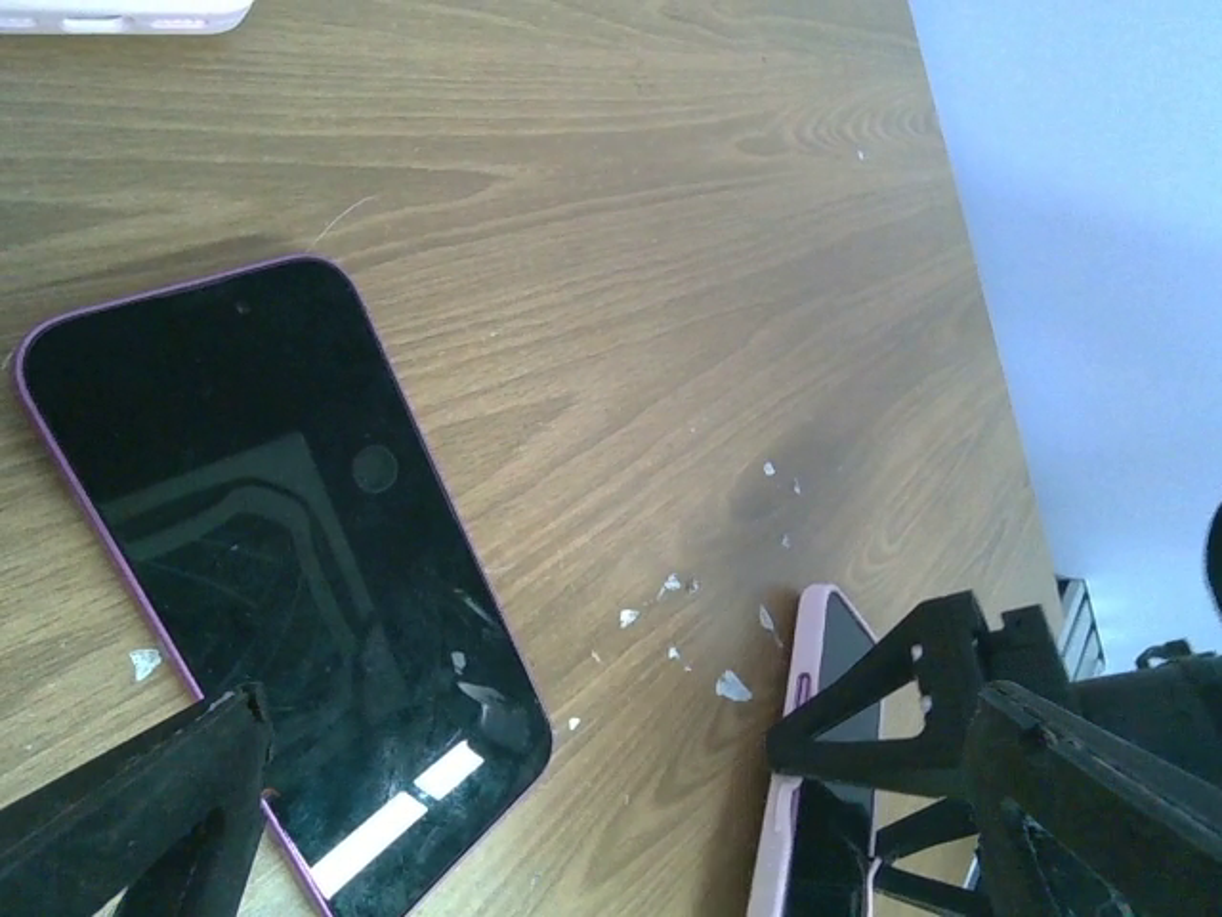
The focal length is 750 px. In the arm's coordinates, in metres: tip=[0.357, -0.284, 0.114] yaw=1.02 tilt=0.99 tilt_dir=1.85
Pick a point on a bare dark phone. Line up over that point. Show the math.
Bare dark phone: at (268, 574)
Spot straight below the gripper: (301, 695)
Offset right in the image ≈ -0.009 m
Offset up in the image ≈ 0.025 m
Image right, in the arm's axes = (cos(yaw), sin(yaw)) = (cos(1.02), sin(1.02)) = (0.523, 0.852)
Image up, in the arm's axes = (-sin(yaw), cos(yaw)) = (-0.852, 0.523)
Move = offset right × image right + offset up × image up = -0.009 × (0.523, 0.852) + 0.025 × (-0.852, 0.523) = (-0.026, 0.005) m
Goal = tip + move = (0.357, -0.284) + (-0.026, 0.005) = (0.331, -0.279) m
Length of the move = √((-0.026)² + 0.005²) = 0.026 m
Lined up before the move (within 0.02 m)? 0.026 ≥ 0.02, so no
